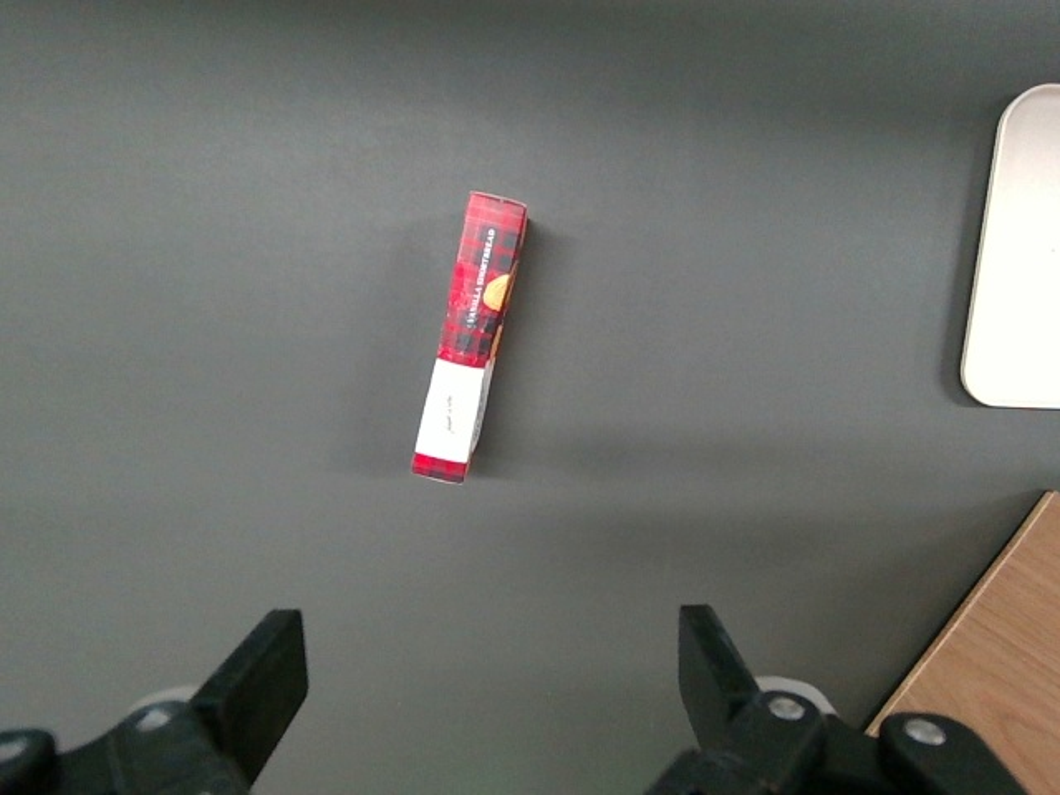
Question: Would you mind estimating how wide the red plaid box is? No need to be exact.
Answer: ~4 cm.

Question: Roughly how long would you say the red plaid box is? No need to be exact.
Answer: ~21 cm.

